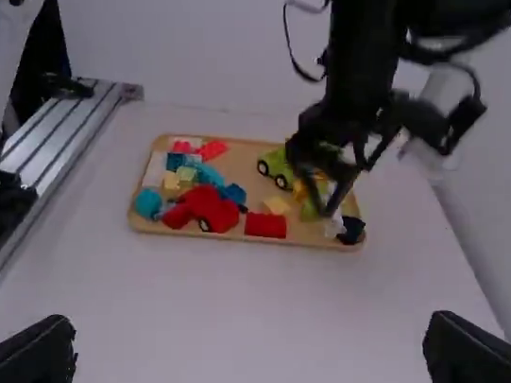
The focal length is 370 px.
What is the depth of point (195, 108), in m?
0.864
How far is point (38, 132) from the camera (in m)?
0.668
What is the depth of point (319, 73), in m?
0.801
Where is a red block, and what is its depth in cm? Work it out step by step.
Pixel: (267, 225)
Opposite edges: (246, 223), (286, 227)
Span in pixels = √((286 - 246)² + (227 - 223)²) = 40 px
Real span ≈ 6.3 cm
Depth = focal length · real span / span in pixels = 370 · 6.3 / 40 = 58.3 cm
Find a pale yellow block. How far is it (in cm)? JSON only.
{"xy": [275, 204], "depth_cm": 61.2}
